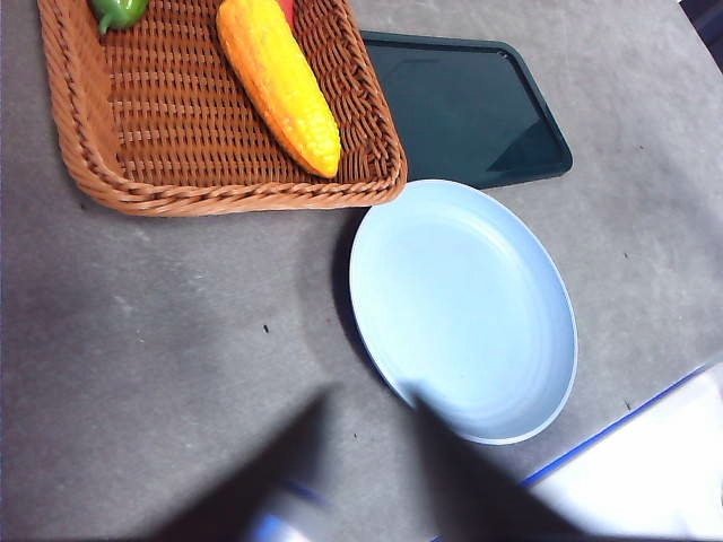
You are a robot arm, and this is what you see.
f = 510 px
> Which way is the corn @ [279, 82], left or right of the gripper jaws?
left
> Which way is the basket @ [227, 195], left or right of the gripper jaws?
left
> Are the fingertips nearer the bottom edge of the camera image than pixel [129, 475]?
no
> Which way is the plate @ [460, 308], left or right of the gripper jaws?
right
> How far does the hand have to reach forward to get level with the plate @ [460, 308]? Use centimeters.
25.9 cm
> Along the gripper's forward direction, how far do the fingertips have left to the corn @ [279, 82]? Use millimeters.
248 mm
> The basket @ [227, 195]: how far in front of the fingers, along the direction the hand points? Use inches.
6.3 in
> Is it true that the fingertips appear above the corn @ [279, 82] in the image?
no
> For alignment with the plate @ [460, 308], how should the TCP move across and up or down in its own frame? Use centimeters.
right 6.9 cm, then down 9.6 cm
